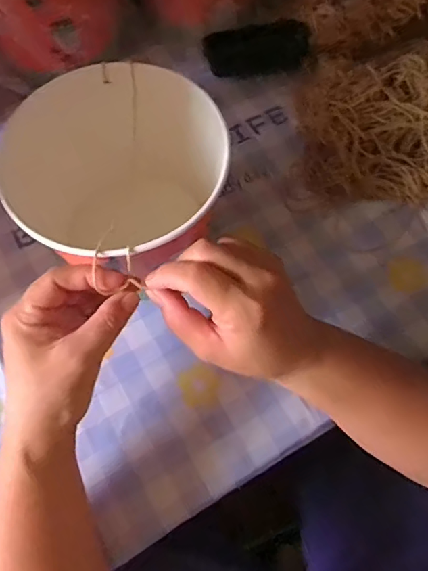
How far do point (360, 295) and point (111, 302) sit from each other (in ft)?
0.79

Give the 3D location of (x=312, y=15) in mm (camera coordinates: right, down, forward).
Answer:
(107, -292, 533)

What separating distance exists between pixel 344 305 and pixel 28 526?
0.30 m

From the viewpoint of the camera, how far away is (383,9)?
510 mm

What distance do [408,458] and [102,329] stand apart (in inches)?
10.04

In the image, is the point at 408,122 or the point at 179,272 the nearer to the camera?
the point at 179,272

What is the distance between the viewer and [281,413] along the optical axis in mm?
419

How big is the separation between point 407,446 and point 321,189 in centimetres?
24.3

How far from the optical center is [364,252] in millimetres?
470

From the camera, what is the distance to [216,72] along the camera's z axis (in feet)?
1.81

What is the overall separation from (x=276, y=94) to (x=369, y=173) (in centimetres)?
14.6

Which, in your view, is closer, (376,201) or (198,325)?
(198,325)

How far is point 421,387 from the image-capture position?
37.5 cm

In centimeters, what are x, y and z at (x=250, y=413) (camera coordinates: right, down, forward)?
(3.0, 10.6, 41.9)

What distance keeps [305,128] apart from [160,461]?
35.3cm

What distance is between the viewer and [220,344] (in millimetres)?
324

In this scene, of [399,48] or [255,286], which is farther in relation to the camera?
[399,48]

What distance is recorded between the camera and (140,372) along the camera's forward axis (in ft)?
1.42

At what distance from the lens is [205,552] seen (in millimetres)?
548

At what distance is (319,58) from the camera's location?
0.54 m

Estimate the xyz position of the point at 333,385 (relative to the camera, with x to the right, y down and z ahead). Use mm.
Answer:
(86, 71, 362)

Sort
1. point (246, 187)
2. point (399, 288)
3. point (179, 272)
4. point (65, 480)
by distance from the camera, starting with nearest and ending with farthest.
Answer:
point (179, 272)
point (65, 480)
point (399, 288)
point (246, 187)

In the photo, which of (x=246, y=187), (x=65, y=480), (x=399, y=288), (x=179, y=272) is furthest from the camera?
(x=246, y=187)
